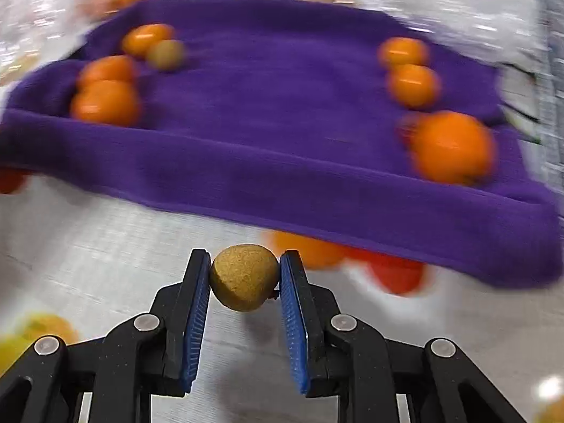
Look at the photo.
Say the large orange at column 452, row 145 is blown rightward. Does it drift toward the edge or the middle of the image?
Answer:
the edge
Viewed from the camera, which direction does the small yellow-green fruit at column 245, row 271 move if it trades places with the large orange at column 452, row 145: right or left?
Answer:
right
